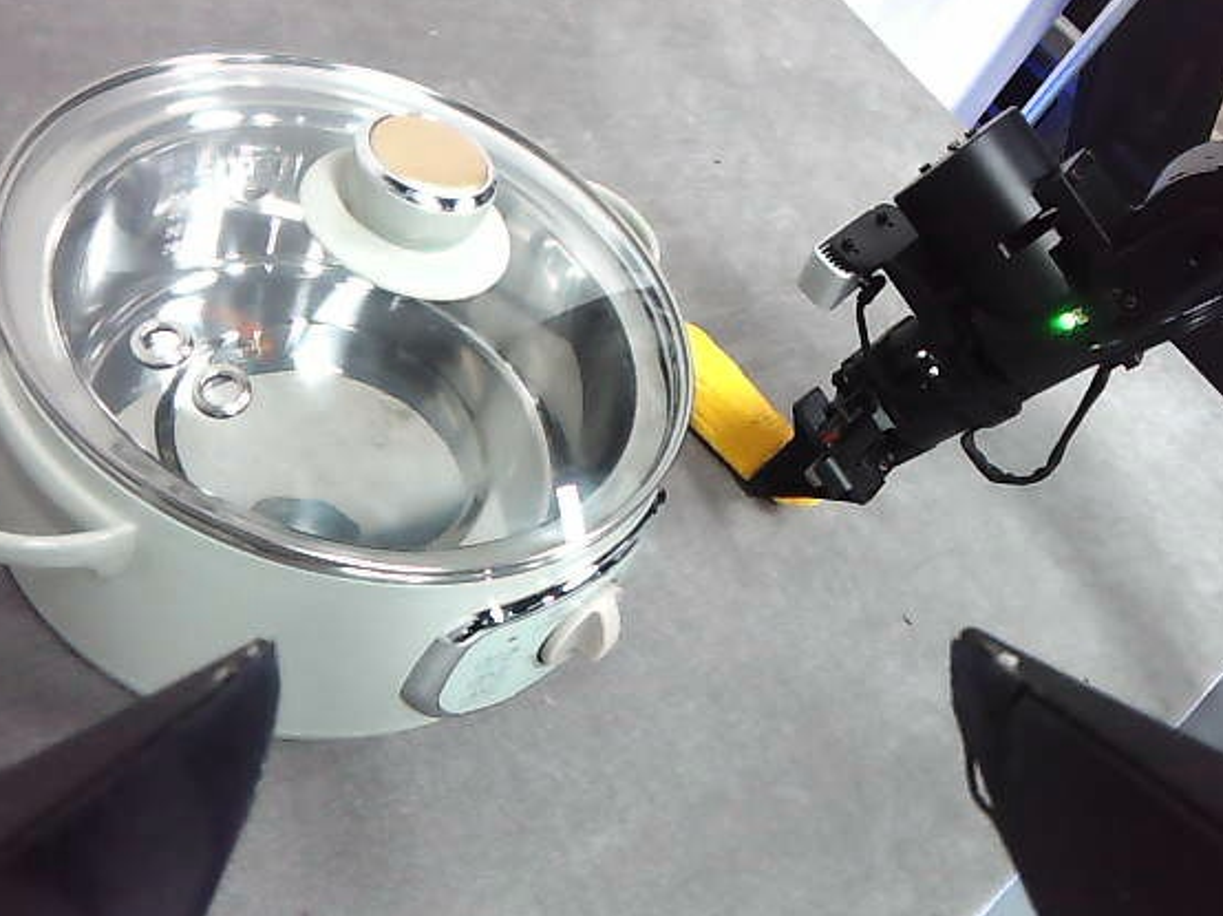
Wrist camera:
The lid near column 338, row 307 less wide than 50 cm?
yes
Report the depth value at the pot near column 162, row 597. (Unit: cm)
around 29.8 cm
Between the corn near column 727, row 400 and the lid near column 338, row 307, which is further from where the shot was taken?
the corn
